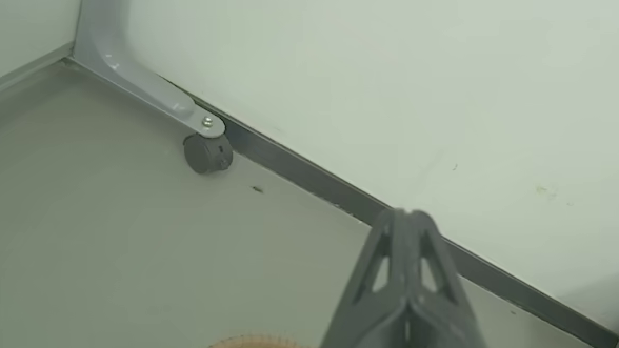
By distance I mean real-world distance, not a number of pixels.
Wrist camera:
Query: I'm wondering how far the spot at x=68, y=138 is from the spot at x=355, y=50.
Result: approx. 0.392m
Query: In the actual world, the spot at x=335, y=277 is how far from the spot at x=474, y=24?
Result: approx. 0.391m
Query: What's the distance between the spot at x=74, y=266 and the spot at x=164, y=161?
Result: approx. 0.209m
